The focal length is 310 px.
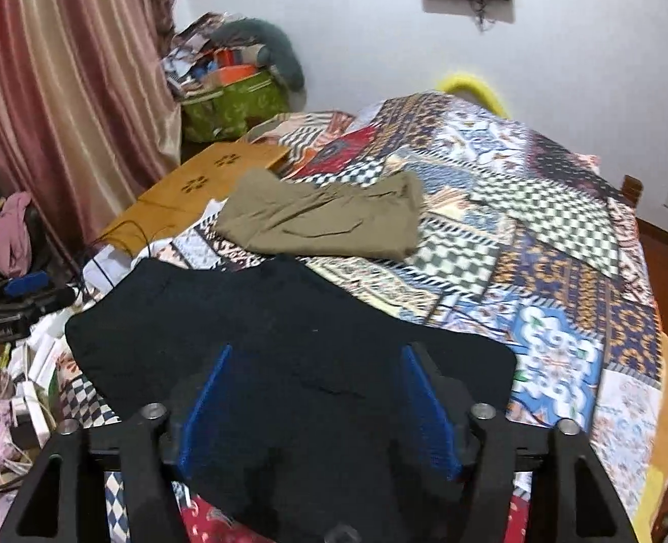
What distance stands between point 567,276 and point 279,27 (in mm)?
1817

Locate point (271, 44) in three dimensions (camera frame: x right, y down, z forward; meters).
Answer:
(-0.315, -1.211, 1.328)

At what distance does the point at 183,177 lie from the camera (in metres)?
0.82

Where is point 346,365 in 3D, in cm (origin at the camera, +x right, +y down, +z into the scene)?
(1.1, 7.6, 24.5)

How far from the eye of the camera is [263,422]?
20.9 centimetres

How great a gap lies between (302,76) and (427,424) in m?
1.84

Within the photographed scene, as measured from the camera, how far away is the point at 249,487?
6.41 inches

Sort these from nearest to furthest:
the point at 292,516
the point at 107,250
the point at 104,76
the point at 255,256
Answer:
the point at 292,516, the point at 255,256, the point at 107,250, the point at 104,76

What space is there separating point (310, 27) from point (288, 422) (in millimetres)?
1789

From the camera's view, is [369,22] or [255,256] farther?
[369,22]

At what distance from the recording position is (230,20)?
1.34 m

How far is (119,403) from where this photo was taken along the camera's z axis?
0.23 m

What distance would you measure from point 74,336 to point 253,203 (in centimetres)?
35.6

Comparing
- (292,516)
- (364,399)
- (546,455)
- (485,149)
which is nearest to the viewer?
(546,455)

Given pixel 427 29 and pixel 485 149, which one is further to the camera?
pixel 427 29

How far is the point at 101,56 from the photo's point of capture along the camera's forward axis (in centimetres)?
100.9

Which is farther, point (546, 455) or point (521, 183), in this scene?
point (521, 183)

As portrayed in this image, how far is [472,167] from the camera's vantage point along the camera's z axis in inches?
21.73

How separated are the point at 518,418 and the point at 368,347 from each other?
151 mm

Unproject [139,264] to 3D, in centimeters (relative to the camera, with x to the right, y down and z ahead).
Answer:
(-29.2, -1.1, 40.8)

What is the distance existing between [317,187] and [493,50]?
121.0cm

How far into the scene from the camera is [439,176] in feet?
1.51

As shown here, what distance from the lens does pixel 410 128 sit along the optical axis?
2.098 feet
